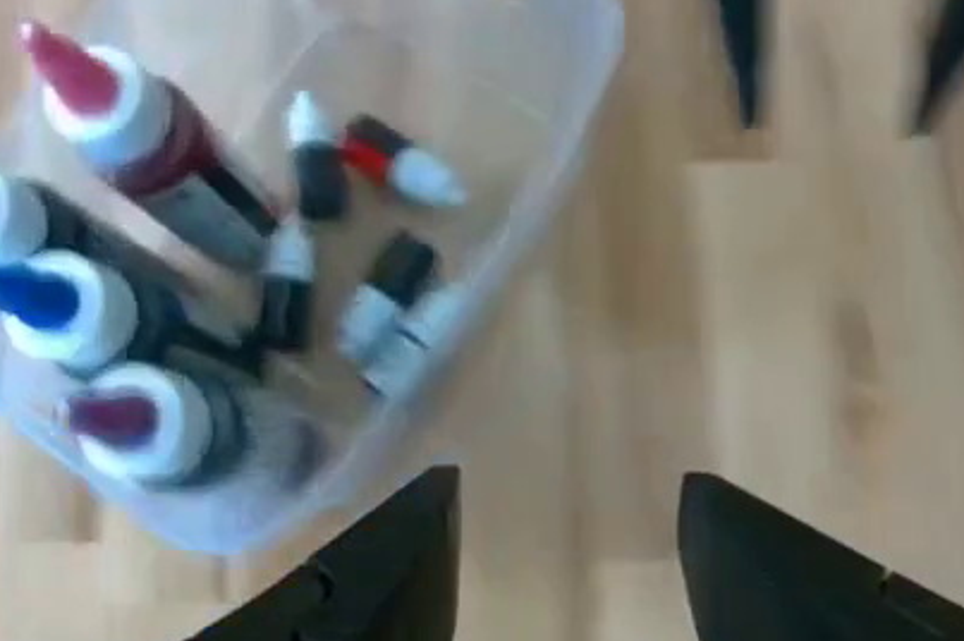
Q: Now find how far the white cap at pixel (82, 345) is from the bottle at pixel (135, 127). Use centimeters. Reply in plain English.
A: Straight-line distance, the bottle at pixel (135, 127) to the white cap at pixel (82, 345): 5.9 cm.
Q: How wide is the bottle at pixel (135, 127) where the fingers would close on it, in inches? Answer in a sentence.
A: The width across the bottle at pixel (135, 127) works out to 1.3 in.
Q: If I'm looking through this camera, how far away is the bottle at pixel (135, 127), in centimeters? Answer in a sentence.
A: In camera coordinates, the bottle at pixel (135, 127) has a depth of 20.0 cm.
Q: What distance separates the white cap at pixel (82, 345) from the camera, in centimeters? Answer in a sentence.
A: Along the camera's viewing axis, the white cap at pixel (82, 345) is 18.8 cm out.
